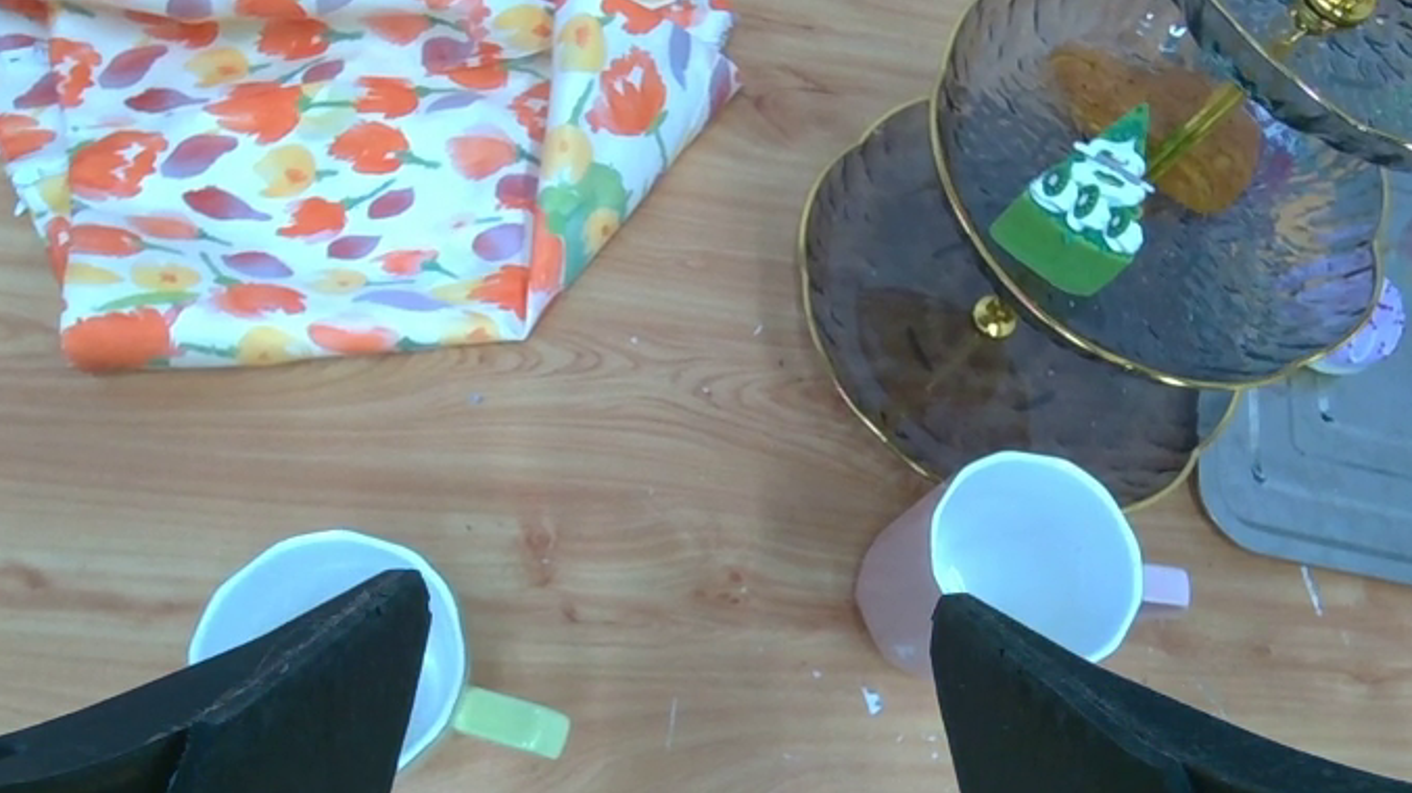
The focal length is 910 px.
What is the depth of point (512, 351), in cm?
43.7
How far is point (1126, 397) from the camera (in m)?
0.48
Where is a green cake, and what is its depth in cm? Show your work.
Position in the image: (1068, 224)
Edges: (1061, 163), (1141, 243)
Span in pixels = √((1141 - 1061)² + (243 - 163)²) = 113 px
Actual span ≈ 4.1 cm
Depth = focal length × actual span / span in pixels = 910 × 4.1 / 113 = 33.0 cm
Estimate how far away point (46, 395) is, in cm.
39.7
